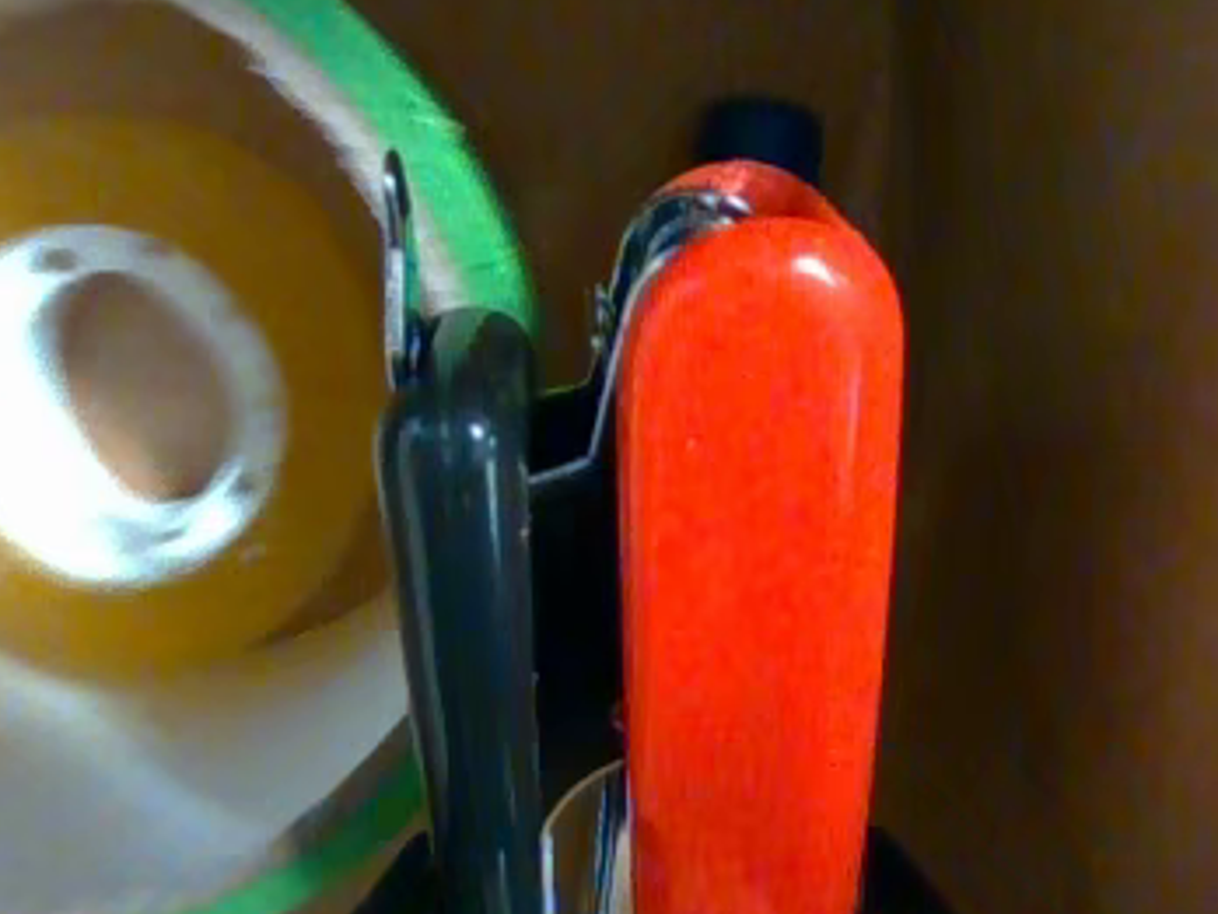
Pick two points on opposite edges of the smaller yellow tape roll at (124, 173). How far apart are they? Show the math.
True size ~ 6.8 cm
Edges: (98, 120), (98, 674)
Size in pixels = 674 - 120 = 554 px
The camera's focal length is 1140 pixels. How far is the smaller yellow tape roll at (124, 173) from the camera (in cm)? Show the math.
Distance = focal length * true size / size in pixels = 1140 * 6.8 / 554 = 14.0 cm
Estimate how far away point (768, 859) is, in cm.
7.6
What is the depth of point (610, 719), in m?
0.077
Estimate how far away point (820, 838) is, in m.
0.076
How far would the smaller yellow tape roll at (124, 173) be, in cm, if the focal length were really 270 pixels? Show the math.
Distance = focal length * true size / size in pixels = 270 * 6.8 / 554 = 3.3 cm
